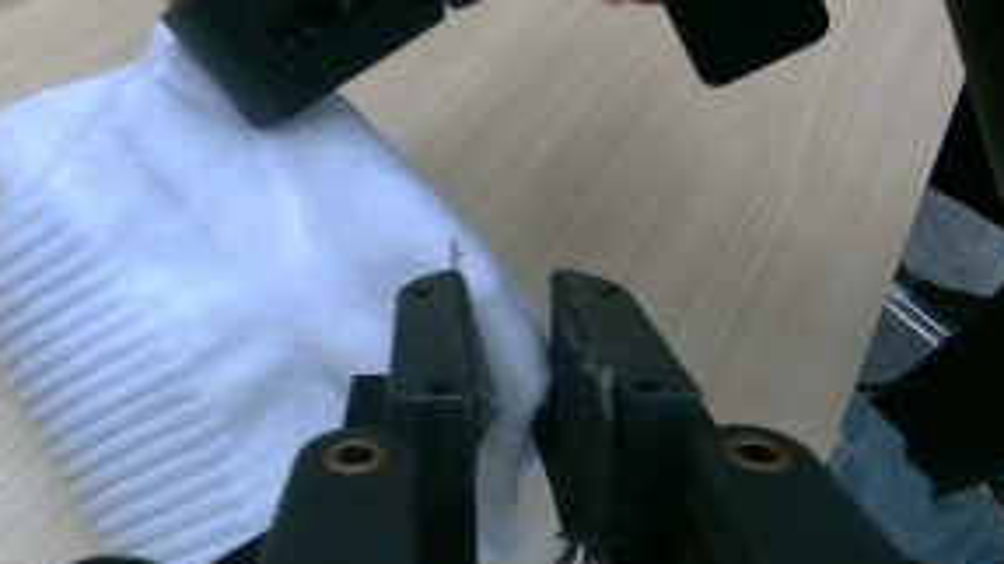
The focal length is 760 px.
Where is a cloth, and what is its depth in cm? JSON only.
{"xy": [197, 250], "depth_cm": 10.3}
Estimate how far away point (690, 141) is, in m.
0.239
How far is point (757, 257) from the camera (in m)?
0.228
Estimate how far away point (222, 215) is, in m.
0.111
